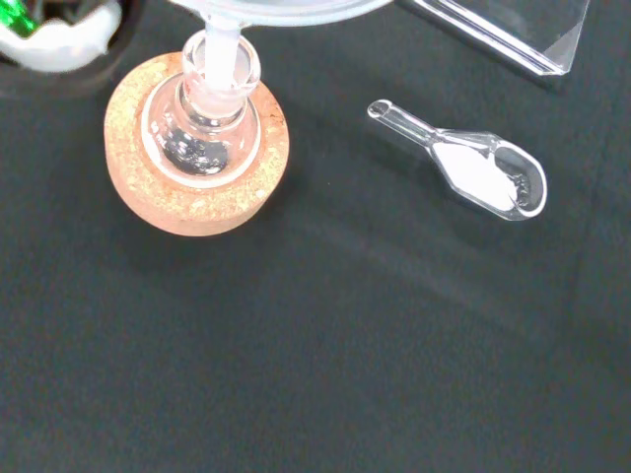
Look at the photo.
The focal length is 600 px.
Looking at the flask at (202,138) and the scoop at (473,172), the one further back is the scoop.
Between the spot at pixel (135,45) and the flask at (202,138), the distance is 0.08 meters.
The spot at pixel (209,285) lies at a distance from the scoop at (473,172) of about 0.15 meters.
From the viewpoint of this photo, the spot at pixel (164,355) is 0.26 meters away.
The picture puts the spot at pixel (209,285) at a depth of 0.28 meters.
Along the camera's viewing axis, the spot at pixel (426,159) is 0.33 meters out.
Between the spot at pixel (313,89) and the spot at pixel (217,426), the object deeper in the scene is the spot at pixel (313,89).
